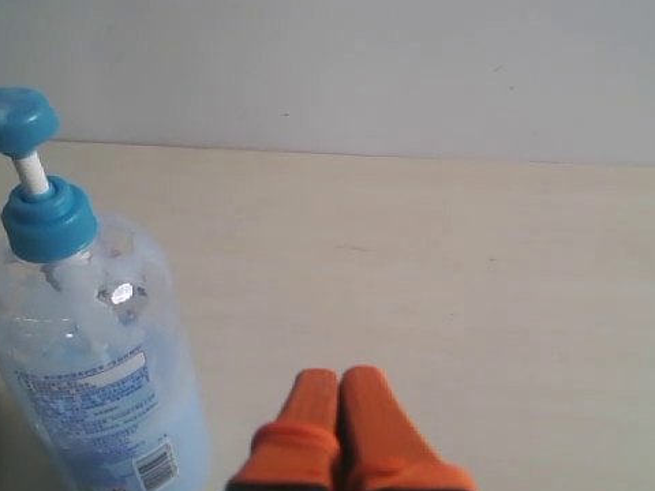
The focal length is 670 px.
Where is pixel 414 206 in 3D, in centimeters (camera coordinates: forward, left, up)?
(61.2, -7.9, 3.6)

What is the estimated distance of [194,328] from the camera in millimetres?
508

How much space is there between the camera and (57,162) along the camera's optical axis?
2.204 feet

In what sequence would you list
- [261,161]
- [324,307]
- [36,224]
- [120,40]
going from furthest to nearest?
1. [261,161]
2. [120,40]
3. [324,307]
4. [36,224]

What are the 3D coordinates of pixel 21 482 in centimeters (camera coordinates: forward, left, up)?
(41.8, 18.7, -14.4)

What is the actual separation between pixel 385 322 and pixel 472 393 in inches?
3.34

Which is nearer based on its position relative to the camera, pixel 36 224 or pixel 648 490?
pixel 36 224

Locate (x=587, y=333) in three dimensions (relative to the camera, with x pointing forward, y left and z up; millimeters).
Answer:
(499, -191, -65)

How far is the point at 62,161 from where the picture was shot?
0.674 metres

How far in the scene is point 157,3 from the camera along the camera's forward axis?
59.1 cm

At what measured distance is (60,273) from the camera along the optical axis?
0.936 feet

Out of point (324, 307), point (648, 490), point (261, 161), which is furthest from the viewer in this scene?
point (261, 161)

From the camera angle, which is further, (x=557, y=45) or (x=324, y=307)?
(x=557, y=45)

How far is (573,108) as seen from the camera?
61.7 cm

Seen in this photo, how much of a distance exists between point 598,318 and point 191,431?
1.028 ft

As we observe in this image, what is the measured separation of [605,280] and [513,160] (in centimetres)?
17.0

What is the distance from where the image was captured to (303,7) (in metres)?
0.579

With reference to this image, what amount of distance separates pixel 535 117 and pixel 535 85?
0.035 meters

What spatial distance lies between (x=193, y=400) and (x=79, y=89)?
0.411 m

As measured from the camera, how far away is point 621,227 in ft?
1.927

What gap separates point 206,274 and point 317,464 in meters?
0.476

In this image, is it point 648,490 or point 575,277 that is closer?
point 648,490

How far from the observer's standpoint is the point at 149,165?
2.185 ft
